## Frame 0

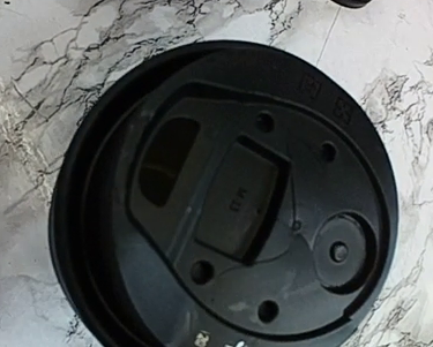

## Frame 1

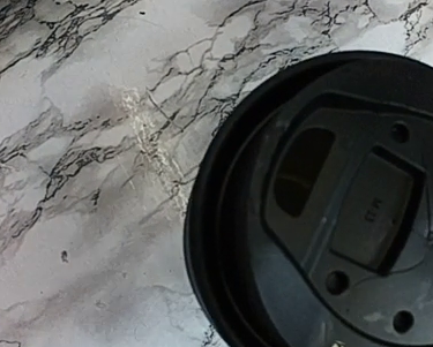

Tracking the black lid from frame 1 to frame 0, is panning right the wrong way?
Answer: yes
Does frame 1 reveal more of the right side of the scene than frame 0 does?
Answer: no
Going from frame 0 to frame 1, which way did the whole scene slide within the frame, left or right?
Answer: right
